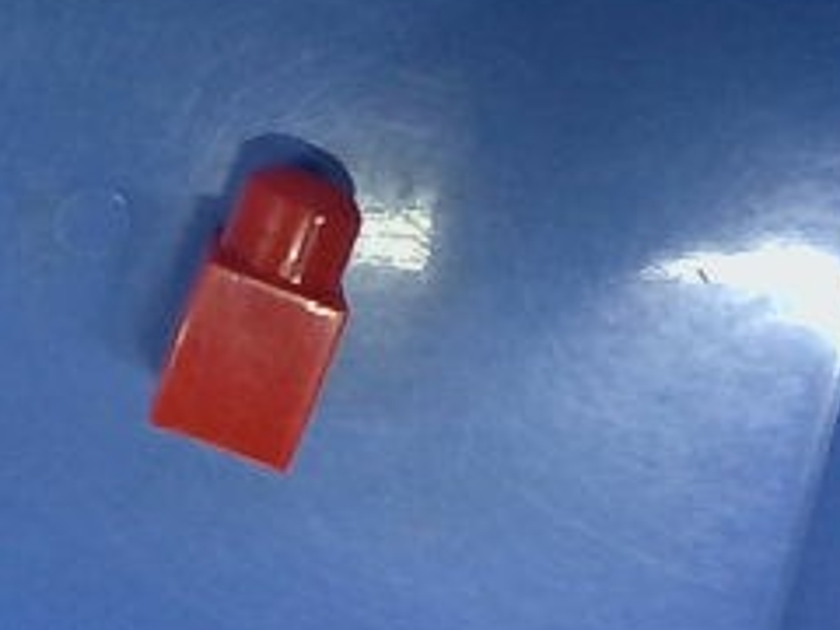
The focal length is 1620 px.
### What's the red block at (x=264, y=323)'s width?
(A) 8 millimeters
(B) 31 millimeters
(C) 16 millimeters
(B) 31 millimeters

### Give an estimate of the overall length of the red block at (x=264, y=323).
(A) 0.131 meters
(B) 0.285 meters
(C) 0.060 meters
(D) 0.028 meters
(C) 0.060 meters

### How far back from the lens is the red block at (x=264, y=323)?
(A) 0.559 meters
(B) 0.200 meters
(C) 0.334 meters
(C) 0.334 meters

